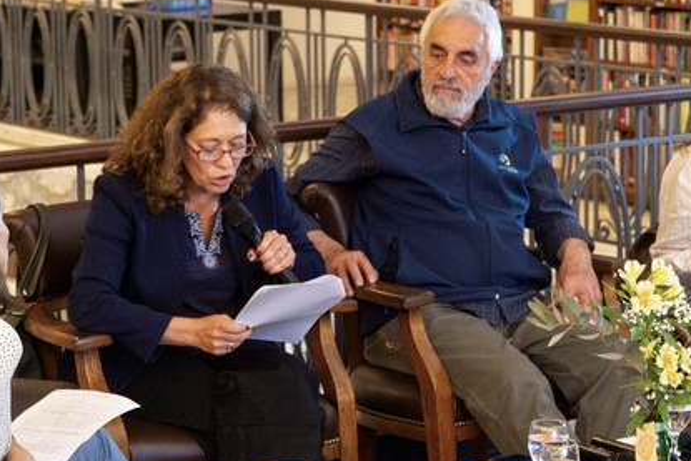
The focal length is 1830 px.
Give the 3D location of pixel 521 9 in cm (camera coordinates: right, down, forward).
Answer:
(92, -115, 952)

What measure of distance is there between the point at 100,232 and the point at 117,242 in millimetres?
38

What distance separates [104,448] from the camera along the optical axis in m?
3.09

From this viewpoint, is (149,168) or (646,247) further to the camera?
(646,247)

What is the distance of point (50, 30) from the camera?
988cm

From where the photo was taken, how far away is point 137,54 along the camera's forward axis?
9131mm

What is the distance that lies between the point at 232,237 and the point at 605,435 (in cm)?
87

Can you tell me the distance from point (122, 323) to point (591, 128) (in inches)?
214

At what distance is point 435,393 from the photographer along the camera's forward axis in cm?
379

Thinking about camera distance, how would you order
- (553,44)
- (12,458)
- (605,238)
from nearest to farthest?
(12,458)
(605,238)
(553,44)

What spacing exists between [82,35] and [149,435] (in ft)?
21.8

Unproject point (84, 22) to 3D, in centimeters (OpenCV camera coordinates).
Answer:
(-134, -107, 943)

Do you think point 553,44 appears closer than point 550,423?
No

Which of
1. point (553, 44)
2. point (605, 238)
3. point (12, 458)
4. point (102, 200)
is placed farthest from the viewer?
point (553, 44)

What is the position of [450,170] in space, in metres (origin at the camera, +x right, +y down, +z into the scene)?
(0.24, -0.13, 4.11)

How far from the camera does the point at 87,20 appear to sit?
9.32m

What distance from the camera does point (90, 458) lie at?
305 cm

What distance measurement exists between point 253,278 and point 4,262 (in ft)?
3.17

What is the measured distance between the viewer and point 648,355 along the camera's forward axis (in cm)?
302

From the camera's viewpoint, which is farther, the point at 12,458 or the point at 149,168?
the point at 149,168

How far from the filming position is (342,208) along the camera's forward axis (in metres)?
4.11

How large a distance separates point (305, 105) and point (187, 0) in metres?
1.76

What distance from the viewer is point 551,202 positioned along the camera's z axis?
425 cm
